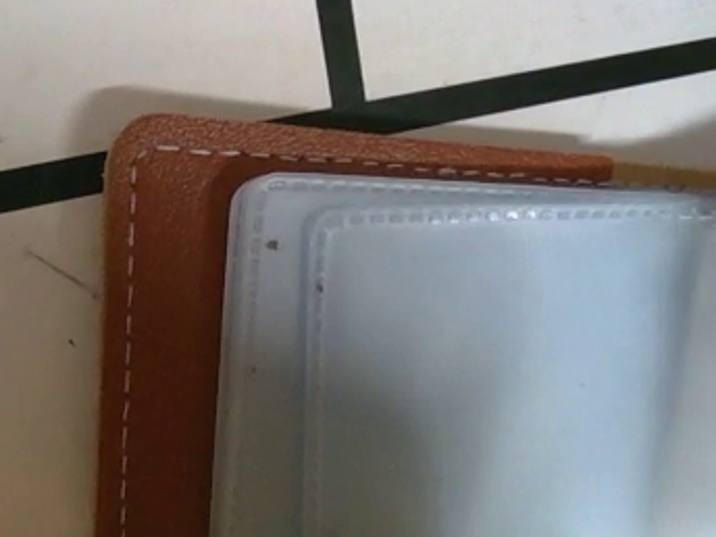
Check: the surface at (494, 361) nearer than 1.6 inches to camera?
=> No.
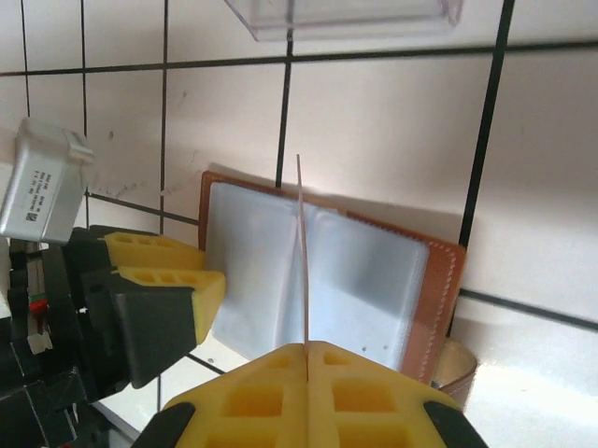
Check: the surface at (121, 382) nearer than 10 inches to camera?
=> Yes.
